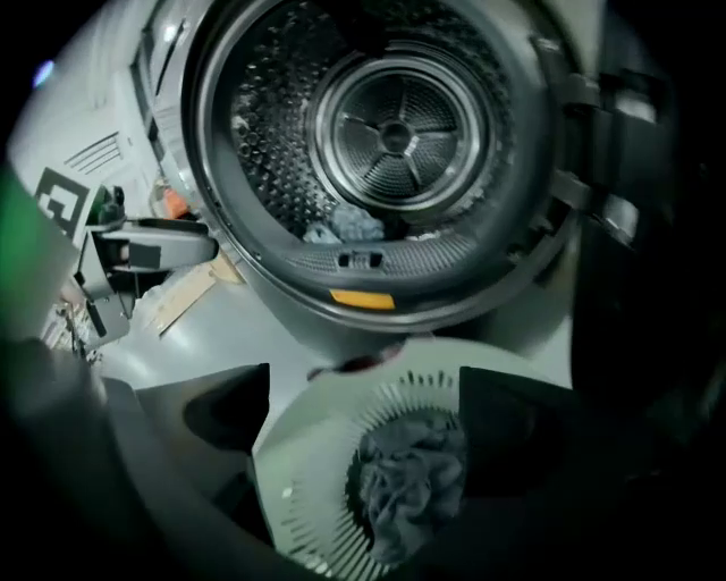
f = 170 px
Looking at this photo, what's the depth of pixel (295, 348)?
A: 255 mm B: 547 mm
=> B: 547 mm
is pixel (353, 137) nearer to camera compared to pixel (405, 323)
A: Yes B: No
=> B: No
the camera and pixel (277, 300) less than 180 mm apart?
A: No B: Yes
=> A: No
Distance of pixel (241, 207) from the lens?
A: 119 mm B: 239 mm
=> B: 239 mm
